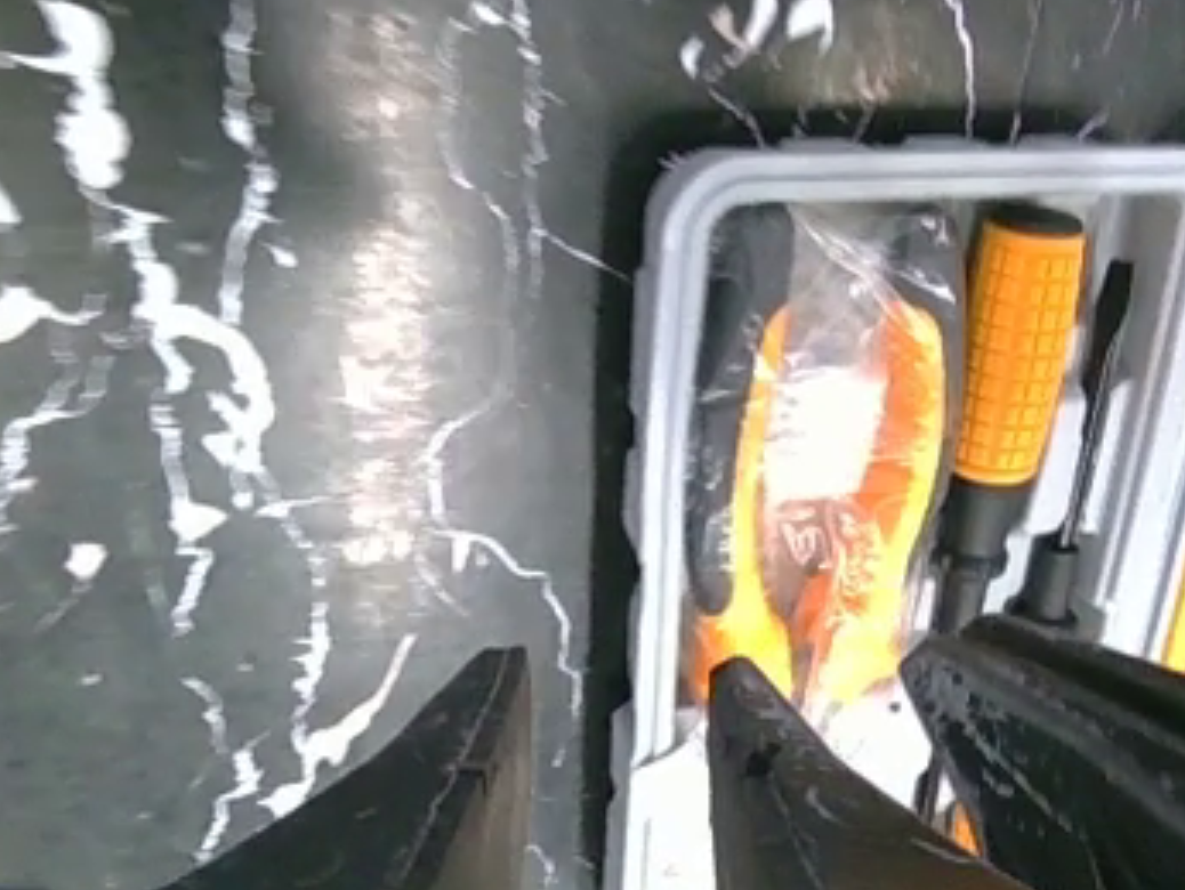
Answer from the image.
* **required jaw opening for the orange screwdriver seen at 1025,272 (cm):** 2
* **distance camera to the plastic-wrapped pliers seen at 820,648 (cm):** 28
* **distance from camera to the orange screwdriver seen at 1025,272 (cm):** 26
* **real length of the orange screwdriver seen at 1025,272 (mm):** 82
